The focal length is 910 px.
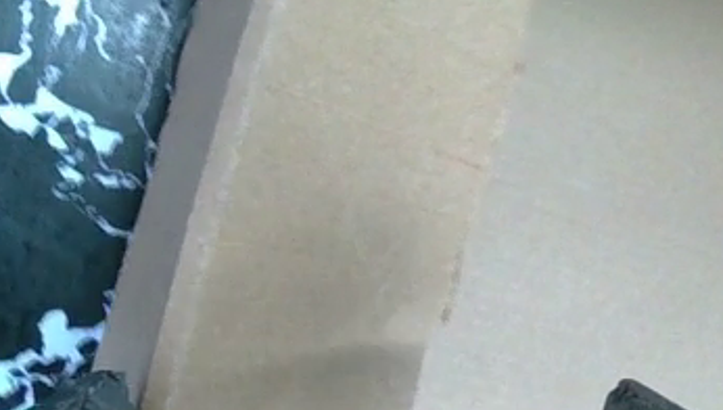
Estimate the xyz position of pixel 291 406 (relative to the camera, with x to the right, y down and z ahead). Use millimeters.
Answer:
(-13, 36, 161)

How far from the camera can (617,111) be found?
0.242 metres

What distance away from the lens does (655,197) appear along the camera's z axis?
0.249m

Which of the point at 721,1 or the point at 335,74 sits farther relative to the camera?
the point at 721,1

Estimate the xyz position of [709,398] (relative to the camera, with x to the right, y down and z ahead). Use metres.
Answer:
(0.104, 0.058, 0.264)

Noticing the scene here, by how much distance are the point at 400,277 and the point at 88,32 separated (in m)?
0.089

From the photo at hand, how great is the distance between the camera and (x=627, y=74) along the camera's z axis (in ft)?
0.792

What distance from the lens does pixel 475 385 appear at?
0.782ft

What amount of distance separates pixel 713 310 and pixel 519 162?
7.9 cm

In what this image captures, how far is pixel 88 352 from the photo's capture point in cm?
20.7

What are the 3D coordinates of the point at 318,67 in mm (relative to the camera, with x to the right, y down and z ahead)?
(-7, -22, 152)

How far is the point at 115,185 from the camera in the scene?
0.672ft

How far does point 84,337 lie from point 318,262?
7.6cm

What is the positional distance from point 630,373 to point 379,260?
12.0 centimetres

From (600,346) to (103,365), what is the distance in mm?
135

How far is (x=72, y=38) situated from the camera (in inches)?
7.83

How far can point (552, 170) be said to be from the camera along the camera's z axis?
238 mm

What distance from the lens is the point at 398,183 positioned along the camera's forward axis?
0.165m

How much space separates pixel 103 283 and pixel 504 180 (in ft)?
0.336
